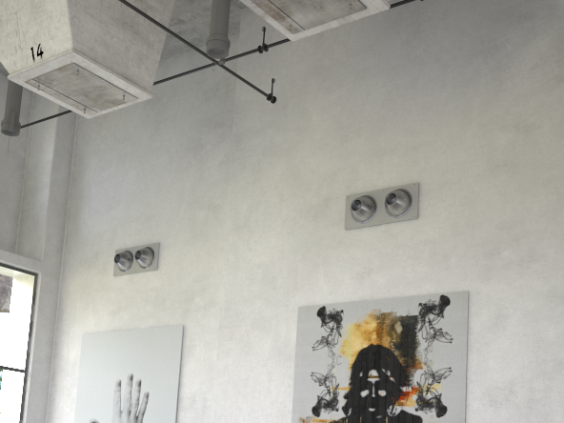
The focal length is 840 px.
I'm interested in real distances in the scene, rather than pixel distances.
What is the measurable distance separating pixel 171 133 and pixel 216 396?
15.8 ft

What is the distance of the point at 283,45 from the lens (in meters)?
12.6

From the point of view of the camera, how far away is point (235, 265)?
1193 cm

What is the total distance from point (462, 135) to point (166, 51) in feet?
20.1

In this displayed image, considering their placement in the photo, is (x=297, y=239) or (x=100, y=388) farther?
(x=100, y=388)

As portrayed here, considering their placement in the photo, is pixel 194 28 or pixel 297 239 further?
pixel 194 28

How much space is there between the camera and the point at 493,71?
34.3ft

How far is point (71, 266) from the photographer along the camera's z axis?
1480 centimetres

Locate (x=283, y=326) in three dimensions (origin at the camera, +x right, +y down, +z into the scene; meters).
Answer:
(0.02, 1.53, 11.13)

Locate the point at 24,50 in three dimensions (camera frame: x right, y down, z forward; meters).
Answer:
(-2.83, -1.75, 9.45)

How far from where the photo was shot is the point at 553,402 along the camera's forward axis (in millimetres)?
8795

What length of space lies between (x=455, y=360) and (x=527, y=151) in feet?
8.17

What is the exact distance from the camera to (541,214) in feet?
31.3

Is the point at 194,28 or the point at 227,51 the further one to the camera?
the point at 194,28

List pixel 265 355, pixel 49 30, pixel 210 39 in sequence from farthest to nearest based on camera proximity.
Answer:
1. pixel 265 355
2. pixel 49 30
3. pixel 210 39

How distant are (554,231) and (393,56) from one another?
11.0 feet

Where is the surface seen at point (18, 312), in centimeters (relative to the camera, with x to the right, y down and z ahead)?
(-1113, 417, 3461)

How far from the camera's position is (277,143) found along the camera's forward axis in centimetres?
1214

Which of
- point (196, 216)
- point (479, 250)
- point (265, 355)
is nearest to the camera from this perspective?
point (479, 250)

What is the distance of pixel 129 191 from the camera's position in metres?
14.4

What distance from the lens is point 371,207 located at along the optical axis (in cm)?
1077

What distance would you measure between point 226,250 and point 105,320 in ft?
10.1

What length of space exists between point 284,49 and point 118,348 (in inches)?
209
